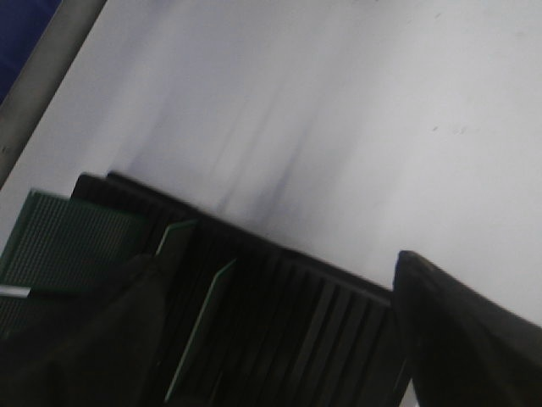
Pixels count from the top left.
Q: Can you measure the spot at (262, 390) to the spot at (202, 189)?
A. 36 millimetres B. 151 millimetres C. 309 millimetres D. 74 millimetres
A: B
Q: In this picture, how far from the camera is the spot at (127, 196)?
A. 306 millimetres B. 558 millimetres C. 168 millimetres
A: A
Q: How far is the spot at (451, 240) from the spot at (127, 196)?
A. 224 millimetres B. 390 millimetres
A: A
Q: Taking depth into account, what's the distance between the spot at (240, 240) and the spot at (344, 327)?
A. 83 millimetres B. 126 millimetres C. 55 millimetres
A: A
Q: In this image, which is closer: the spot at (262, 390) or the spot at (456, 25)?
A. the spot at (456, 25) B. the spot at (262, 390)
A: B
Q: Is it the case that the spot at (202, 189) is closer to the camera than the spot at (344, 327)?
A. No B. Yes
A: A
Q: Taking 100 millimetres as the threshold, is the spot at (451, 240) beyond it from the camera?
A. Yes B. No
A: A
